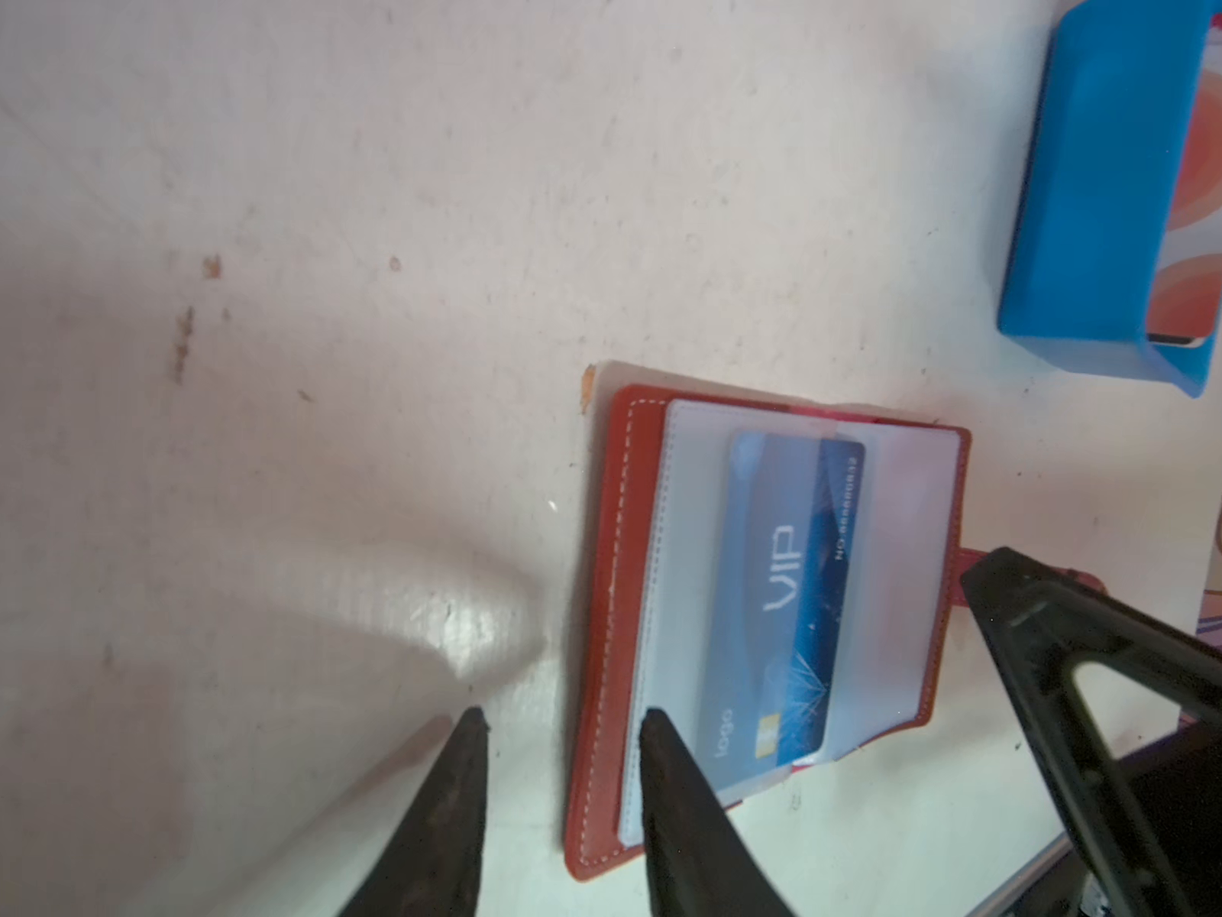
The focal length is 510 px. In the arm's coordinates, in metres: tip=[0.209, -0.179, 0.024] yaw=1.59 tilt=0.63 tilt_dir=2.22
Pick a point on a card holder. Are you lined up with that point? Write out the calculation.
Card holder: at (627, 594)
Going straight down, the gripper lands at: (520, 699)
Offset right in the picture ≈ 0.020 m
Offset up in the picture ≈ 0.021 m
Picture right, in the arm's axes = (cos(yaw), sin(yaw)) = (cos(1.59), sin(1.59)) = (-0.019, 1.000)
Picture up, in the arm's axes = (-sin(yaw), cos(yaw)) = (-1.000, -0.019)
Move = offset right × picture right + offset up × picture up = 0.020 × (-0.019, 1.000) + 0.021 × (-1.000, -0.019) = (-0.021, 0.020) m
Goal = tip + move = (0.209, -0.179) + (-0.021, 0.020) = (0.188, -0.159) m
Distance to move = √((-0.021)² + 0.020²) = 0.029 m
Lined up (within 0.02 m)? 0.029 ≥ 0.02, so no
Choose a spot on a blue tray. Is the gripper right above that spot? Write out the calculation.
Blue tray: at (1097, 199)
Going straight down, the gripper lands at: (520, 699)
Offset right in the picture ≈ 0.202 m
Offset up in the picture ≈ 0.120 m
Picture right, in the arm's axes = (cos(yaw), sin(yaw)) = (cos(1.59), sin(1.59)) = (-0.019, 1.000)
Picture up, in the arm's axes = (-sin(yaw), cos(yaw)) = (-1.000, -0.019)
Move = offset right × picture right + offset up × picture up = 0.202 × (-0.019, 1.000) + 0.120 × (-1.000, -0.019) = (-0.124, 0.200) m
Goal = tip + move = (0.209, -0.179) + (-0.124, 0.200) = (0.085, 0.021) m
Distance to move = √((-0.124)² + 0.200²) = 0.235 m
Lined up (within 0.02 m)? 0.235 ≥ 0.02, so no
